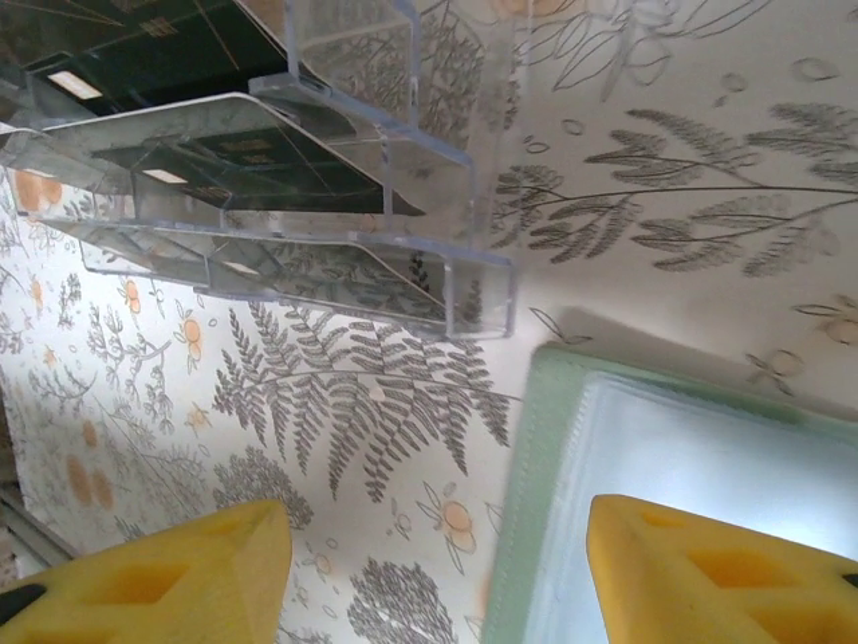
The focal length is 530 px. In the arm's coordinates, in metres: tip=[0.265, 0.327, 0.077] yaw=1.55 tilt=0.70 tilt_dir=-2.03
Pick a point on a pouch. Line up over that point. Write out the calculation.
Pouch: at (536, 444)
Going straight down, the gripper lands at: (573, 423)
Gap right in the picture ≈ -0.010 m
Gap up in the picture ≈ -0.008 m
Picture right, in the arm's axes = (cos(yaw), sin(yaw)) = (cos(1.55), sin(1.55)) = (0.021, 1.000)
Picture up, in the arm's axes = (-sin(yaw), cos(yaw)) = (-1.000, 0.021)
Move = gap right * picture right + gap up * picture up = -0.010 * (0.021, 1.000) + (-0.008) * (-1.000, 0.021) = (0.008, -0.010) m
New position = tip + move = (0.265, 0.327) + (0.008, -0.010) = (0.273, 0.317) m
Distance to move = sqrt(0.008^2 + (-0.010)^2) = 0.013 m
Already lined up (within 0.02 m)? 0.013 < 0.02, so yes
